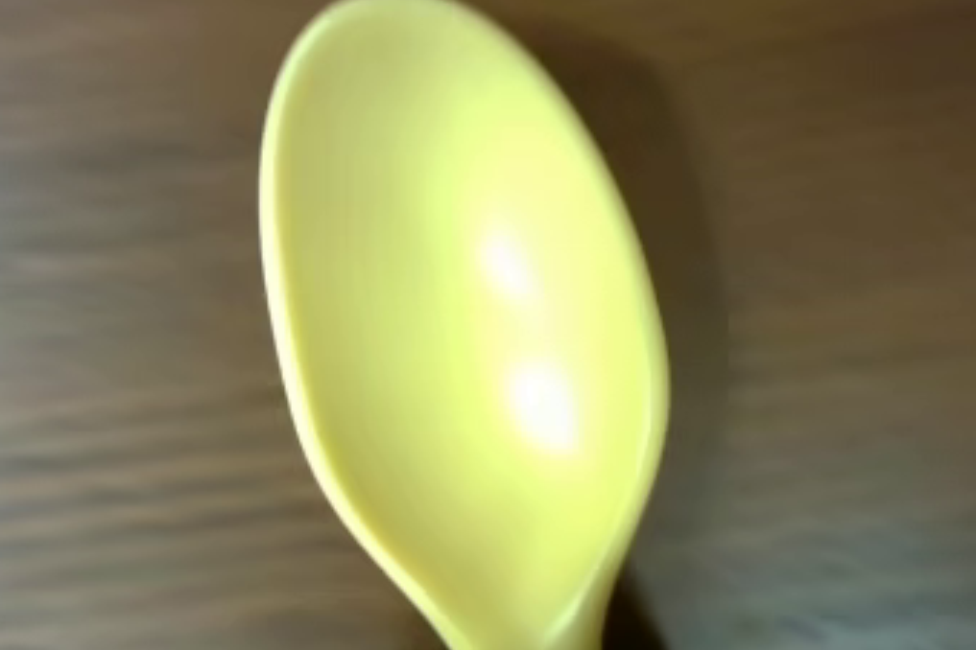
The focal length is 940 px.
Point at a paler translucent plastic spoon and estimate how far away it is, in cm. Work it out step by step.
Pixel: (470, 340)
Endpoints: (327, 492), (664, 415)
Span in the image = √((664 − 327)² + (492 − 415)²) = 346 px
Real span ≈ 3.1 cm
Depth = focal length × real span / span in the image = 940 × 3.1 / 346 = 8.4 cm
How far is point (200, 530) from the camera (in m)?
0.092
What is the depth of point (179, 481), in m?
0.091
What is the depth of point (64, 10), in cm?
8.1
